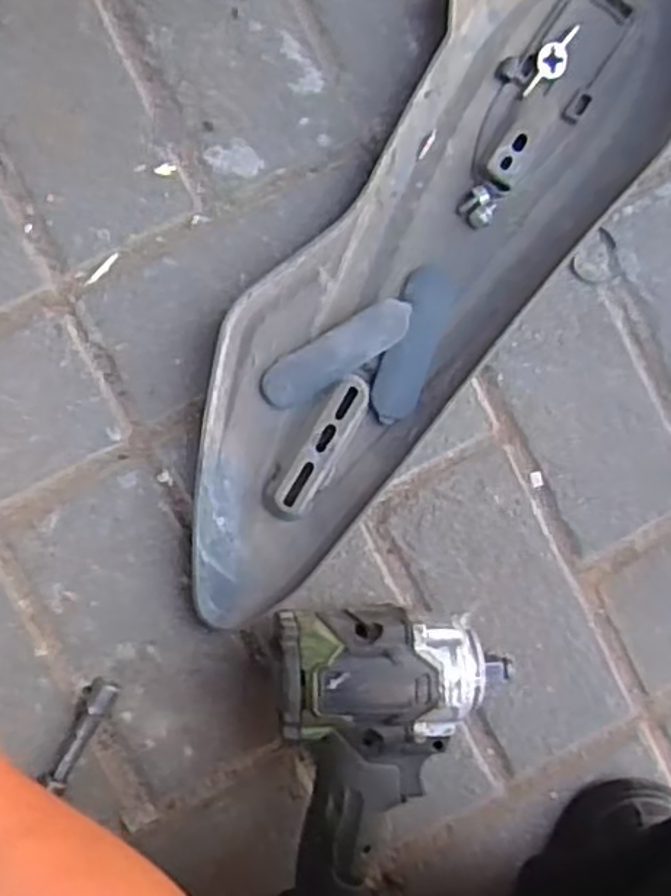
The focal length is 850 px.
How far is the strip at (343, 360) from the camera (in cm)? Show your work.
Edges: (263, 396), (412, 309)
Real span: about 9.7 cm
Span in the image = sqrt((412 - 263)^2 + (396 - 309)^2) = 173 px
Depth = focal length * real span / span in the image = 850 * 9.7 / 173 = 47.7 cm
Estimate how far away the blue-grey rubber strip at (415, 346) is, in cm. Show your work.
Edges: (438, 267), (386, 424)
Real span: about 9.7 cm
Span in the image = sqrt((438 - 386)^2 + (424 - 267)^2) = 165 px
Depth = focal length * real span / span in the image = 850 * 9.7 / 165 = 50.0 cm
